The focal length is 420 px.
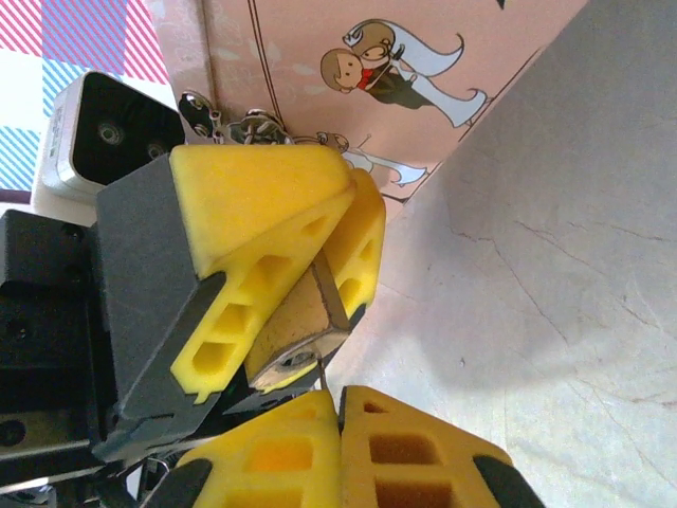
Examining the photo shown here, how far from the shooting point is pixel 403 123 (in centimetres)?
11.7

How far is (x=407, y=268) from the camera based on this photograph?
0.879 feet

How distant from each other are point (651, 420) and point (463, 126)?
9.8cm

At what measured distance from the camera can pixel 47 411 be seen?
0.099m

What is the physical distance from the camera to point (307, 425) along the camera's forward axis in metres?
0.072

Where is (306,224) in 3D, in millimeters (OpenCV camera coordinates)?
(-6, -6, 88)

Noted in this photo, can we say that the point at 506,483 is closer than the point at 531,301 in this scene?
Yes

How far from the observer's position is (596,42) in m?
0.148

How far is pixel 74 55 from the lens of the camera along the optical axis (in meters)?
0.492

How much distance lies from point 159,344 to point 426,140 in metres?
0.089

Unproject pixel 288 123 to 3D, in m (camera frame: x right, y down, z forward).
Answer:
(-0.014, -0.039, 0.124)

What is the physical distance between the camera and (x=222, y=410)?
119 millimetres

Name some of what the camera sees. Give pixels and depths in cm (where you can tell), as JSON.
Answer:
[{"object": "key", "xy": [319, 369]}, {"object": "padlock", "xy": [302, 320], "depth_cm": 9.4}]

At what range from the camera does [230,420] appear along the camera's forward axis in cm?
12.4

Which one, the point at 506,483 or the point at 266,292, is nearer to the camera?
the point at 506,483

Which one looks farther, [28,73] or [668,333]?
[28,73]

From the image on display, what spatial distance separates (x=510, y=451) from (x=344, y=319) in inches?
4.58

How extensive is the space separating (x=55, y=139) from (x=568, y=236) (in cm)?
18.3
